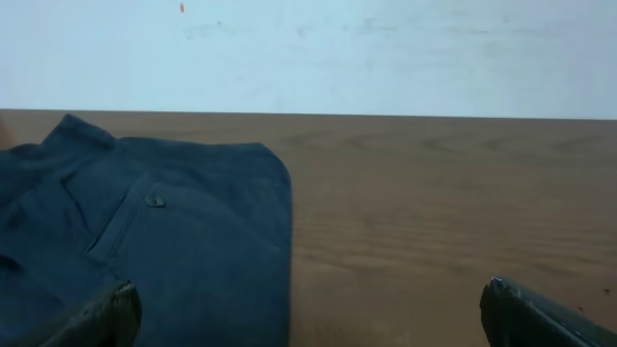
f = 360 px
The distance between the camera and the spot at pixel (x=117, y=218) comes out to 251 millimetres.
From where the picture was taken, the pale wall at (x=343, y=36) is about 546 millimetres away.
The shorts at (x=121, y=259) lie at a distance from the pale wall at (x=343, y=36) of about 448 millimetres.
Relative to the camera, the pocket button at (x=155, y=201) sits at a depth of 277 millimetres.
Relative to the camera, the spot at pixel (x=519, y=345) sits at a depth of 79 millimetres.
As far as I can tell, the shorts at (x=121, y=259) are 226 millimetres from the camera.
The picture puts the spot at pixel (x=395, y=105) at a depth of 604 millimetres.
